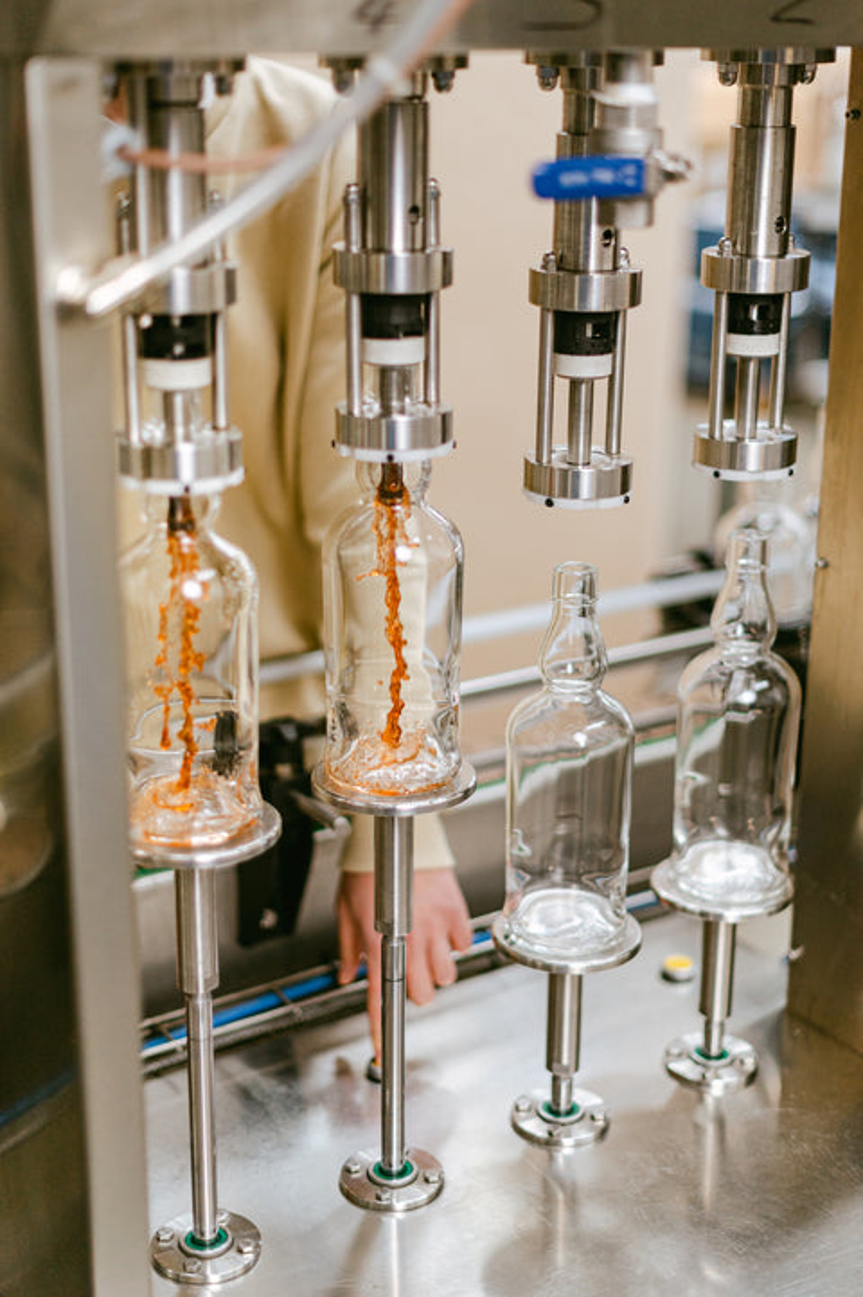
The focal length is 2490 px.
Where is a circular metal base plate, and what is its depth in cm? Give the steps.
Pixel: (394, 803)
Edge pixels: (320, 796), (471, 792)
Size in pixels = √((471 − 320)² + (796 − 792)²) = 151 px
Physical size ≈ 9.1 cm
Depth = focal length × physical size ÷ size in pixels = 2490 × 9.1 ÷ 151 = 150.1 cm
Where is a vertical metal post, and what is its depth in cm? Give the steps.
Pixel: (198, 1031)
Edge pixels: (195, 869), (205, 1240)
Size in pixels = √((205 − 195)² + (1240 − 869)²) = 371 px
Physical size ≈ 22.4 cm
Depth = focal length × physical size ÷ size in pixels = 2490 × 22.4 ÷ 371 = 150.3 cm
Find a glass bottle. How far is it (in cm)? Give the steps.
Pixel: (569, 794)
Edge pixels: (561, 959), (576, 563)
Size in pixels = √((576 − 561)² + (959 − 563)²) = 396 px
Physical size ≈ 26.7 cm
Depth = focal length × physical size ÷ size in pixels = 2490 × 26.7 ÷ 396 = 167.9 cm
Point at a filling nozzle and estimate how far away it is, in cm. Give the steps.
Pixel: (594, 267)
Edge pixels: (572, 504), (615, 51)
Size in pixels = √((615 − 572)² + (504 − 51)²) = 455 px
Physical size ≈ 26.5 cm
Depth = focal length × physical size ÷ size in pixels = 2490 × 26.5 ÷ 455 = 145.0 cm
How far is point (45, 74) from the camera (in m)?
1.198
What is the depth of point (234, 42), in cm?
125.1
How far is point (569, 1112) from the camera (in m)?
1.679
